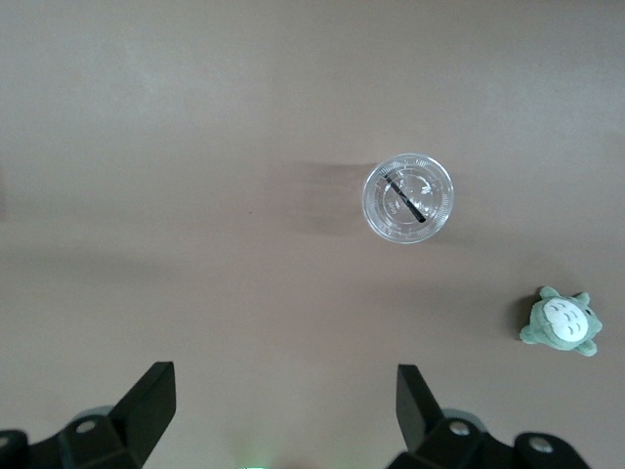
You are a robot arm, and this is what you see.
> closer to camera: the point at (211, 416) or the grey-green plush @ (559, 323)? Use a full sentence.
Between the point at (211, 416) and the grey-green plush @ (559, 323), the lens is nearest to the grey-green plush @ (559, 323).
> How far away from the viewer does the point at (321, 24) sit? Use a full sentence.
The point at (321, 24) lies at roughly 49.4 cm from the camera.
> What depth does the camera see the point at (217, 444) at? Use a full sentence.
The point at (217, 444) has a depth from the camera of 65.8 cm.
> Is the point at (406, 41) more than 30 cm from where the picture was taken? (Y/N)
Y
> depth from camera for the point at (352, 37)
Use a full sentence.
The z-distance from the camera to the point at (352, 37) is 49.8 cm.
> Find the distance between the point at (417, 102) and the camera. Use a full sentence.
The z-distance from the camera to the point at (417, 102) is 51.7 cm.
